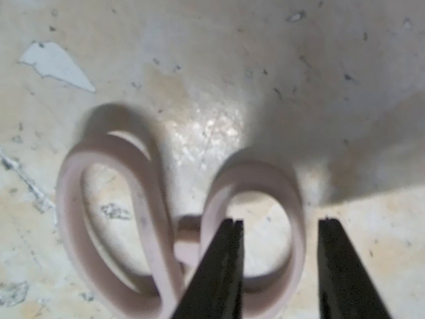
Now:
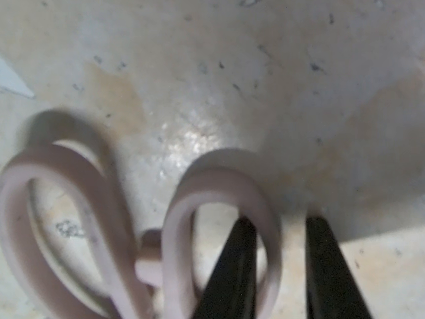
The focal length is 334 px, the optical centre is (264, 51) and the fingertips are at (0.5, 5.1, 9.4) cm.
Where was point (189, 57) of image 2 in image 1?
[237, 63]
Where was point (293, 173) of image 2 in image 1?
[321, 169]
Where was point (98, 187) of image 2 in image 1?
[148, 175]
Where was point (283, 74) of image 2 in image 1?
[319, 81]
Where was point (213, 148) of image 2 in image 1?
[251, 144]
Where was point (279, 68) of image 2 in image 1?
[316, 76]
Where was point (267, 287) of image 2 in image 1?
[291, 272]
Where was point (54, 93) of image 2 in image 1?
[113, 89]
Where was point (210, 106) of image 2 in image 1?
[252, 107]
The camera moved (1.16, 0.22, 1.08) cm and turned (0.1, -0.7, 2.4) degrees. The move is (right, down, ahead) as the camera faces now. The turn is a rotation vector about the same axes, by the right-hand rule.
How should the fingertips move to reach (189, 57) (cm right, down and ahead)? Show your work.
In image 1: (237, 63)
Lens distortion: small
Without the rotation = (237, 63) rotated by (-0.1, 0.7, -2.4) degrees = (242, 65)
Parallax in x = 242 − 189 = 53 px
Pixels from centre = 242 − 264 = -22 px
Depth = (focal length × move right − pixels from centre × move ahead) ÷ parallax = (334 × 1.16 − (-22) × 1.08) ÷ 53 = (387.44 − (-23.76)) ÷ 53 = 411.2 ÷ 53 = 7.8 cm
Right of the camera = (x − centre x) × depth ÷ focal length = (189 − 264) × 7.8 ÷ 334 = -1.8 cm
Down from the camera = (y − centre y) × depth ÷ focal length = (57 − 51) × 7.8 ÷ 334 = 0.1 cm
Offset = (right, down, depth) − fingertips = (-1.8, 0.1, 7.8) − (0.5, 5.1, 9.4) = (-2.3, -5.0, -1.6) cm
Between the fingers? no
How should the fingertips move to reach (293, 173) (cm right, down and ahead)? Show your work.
In image 1: (321, 169)
Lens distortion: small
Without the rotation = (321, 169) rotated by (-0.1, 0.7, -2.4) degrees = (330, 167)
Parallax in x = 330 − 293 = 37 px
Pixels from centre = 330 − 264 = 66 px
Depth = (focal length × move right − pixels from centre × move ahead) ÷ parallax = (334 × 1.16 − 66 × 1.08) ÷ 37 = (387.44 − 71.28) ÷ 37 = 316.16 ÷ 37 = 8.5 cm
Right of the camera ≈ 0.8 cm
Down from the camera ≈ 2.9 cm
Offset = (right, down, depth) − fingertips = (0.8, 2.9, 8.5) − (0.5, 5.1, 9.4) = (0.3, -2.2, -0.9) cm
Between the fingers? no
